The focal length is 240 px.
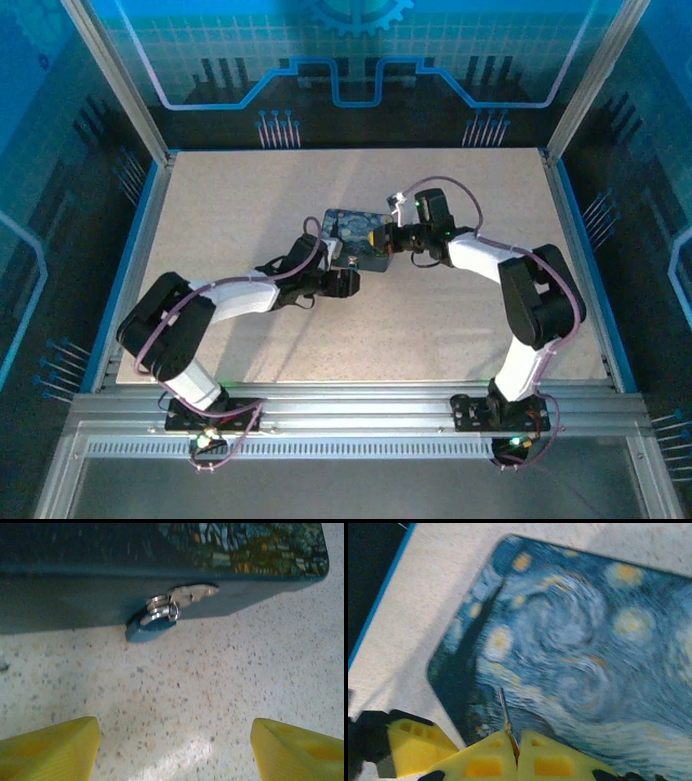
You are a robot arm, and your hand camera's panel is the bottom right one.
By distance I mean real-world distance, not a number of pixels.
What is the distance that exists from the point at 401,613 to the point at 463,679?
36.4 centimetres

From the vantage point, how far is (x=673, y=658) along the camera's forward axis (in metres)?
0.086

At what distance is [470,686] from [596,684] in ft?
0.268

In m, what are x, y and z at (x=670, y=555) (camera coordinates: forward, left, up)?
(0.172, -0.108, 0.069)

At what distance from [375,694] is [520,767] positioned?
44.7 cm

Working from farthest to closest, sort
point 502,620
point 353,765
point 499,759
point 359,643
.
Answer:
point 359,643 > point 353,765 > point 502,620 > point 499,759

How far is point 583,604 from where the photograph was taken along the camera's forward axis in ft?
0.378

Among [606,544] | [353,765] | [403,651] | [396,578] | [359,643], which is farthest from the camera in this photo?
[359,643]

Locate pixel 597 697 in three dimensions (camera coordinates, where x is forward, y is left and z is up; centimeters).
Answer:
(9.9, -3.2, -1.9)

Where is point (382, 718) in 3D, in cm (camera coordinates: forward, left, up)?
(19.1, 11.4, -5.5)

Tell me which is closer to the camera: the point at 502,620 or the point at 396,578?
the point at 502,620

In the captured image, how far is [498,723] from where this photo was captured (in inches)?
5.00

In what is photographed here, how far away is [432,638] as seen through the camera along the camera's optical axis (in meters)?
0.348

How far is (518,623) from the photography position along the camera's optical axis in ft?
0.458

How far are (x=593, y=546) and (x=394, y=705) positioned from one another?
351 millimetres

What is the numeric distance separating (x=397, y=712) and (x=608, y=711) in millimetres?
182

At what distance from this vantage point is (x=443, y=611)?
0.350 meters

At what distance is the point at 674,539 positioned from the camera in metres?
0.174

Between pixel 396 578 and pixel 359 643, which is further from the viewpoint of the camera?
pixel 359 643

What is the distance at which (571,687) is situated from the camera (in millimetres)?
107

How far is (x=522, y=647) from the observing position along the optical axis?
0.434ft

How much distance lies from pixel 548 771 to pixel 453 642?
12.7cm
